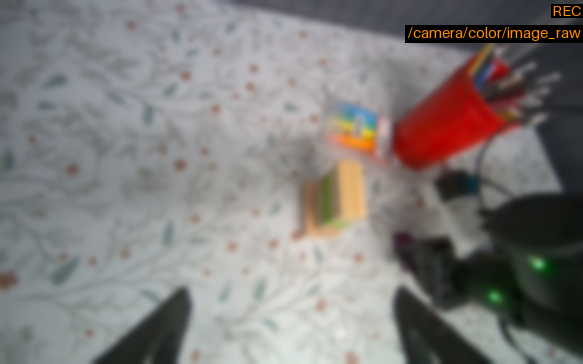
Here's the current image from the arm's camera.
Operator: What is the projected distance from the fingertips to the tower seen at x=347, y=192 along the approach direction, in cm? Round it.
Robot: Roughly 13 cm.
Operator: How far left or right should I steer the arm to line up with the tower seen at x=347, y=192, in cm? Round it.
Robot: 6 cm to the right.
